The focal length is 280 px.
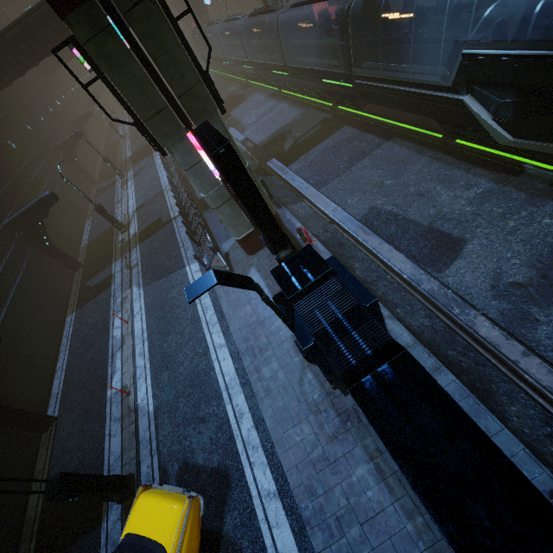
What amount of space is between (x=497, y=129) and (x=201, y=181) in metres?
10.6

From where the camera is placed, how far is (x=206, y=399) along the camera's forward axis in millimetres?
9586

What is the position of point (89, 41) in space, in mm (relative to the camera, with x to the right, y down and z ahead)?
(-4662, -5868, 6891)

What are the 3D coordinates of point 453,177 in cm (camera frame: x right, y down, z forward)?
(767, -430, 1201)

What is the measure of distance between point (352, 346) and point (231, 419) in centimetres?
585

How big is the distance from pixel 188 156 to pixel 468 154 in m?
12.1

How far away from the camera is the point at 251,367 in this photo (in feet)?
31.4

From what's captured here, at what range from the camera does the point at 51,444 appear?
11492 millimetres

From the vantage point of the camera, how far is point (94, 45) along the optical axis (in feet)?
22.9

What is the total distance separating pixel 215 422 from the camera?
8.95 metres

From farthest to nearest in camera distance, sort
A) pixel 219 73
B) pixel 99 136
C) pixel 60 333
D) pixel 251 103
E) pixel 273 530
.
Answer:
pixel 99 136 > pixel 219 73 > pixel 251 103 > pixel 60 333 > pixel 273 530

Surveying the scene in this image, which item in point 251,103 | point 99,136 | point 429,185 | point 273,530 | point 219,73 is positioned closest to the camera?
point 273,530

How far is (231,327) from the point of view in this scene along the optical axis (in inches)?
434

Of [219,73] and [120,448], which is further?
[219,73]

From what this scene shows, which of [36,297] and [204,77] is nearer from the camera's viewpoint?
[204,77]

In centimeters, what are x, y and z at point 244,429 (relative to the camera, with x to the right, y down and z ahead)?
(-96, 466, 841)

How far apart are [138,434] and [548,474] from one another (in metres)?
11.4

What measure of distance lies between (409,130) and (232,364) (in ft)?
48.8

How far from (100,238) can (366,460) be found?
24.0m

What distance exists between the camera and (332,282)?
19.1ft

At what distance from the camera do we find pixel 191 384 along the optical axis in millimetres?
10211

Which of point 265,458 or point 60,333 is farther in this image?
point 60,333

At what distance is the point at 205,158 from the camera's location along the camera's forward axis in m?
22.8
